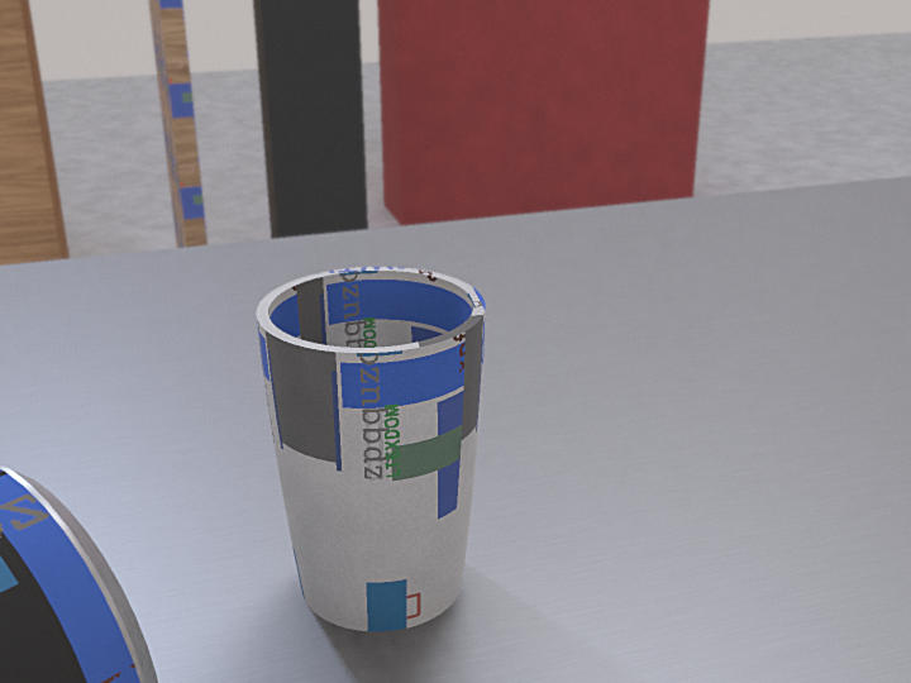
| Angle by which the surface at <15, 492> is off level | 11° |
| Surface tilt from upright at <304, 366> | 1° |
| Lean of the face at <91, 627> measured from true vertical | 37° |
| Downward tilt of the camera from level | 24° |
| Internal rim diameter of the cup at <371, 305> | 4.8 cm |
